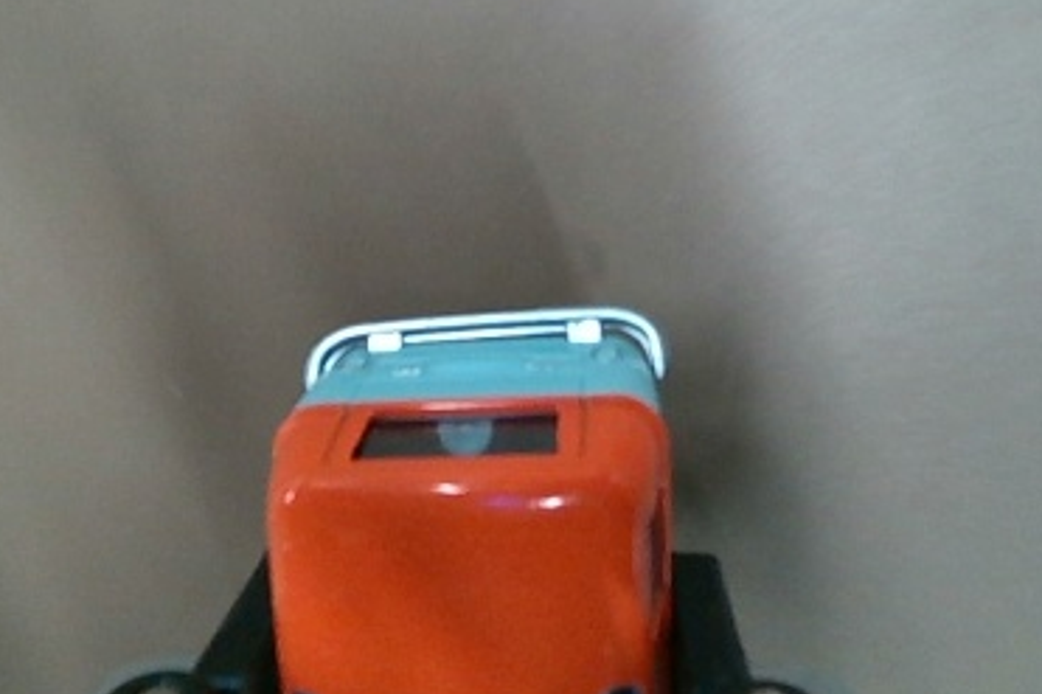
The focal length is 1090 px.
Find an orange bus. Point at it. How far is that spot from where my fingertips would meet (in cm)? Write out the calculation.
Where the fingertips would meet: pixel (500, 613), depth ≈ 16.4 cm
Orange bus: pixel (467, 509), depth ≈ 12.1 cm
Forward = object depth − fingertip depth = 12.1 − 16.4 = -4.3 cm
Right of the fingertips ≈ -0.1 cm
Down from the fingertips ≈ -2.7 cm
Distance = √(forward² + right² + down²) = √((-4.3)² + (-0.1)² + (-2.7)²) = 5.1 cm
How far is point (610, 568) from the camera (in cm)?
12.1
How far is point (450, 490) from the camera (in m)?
0.121
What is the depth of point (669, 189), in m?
0.187
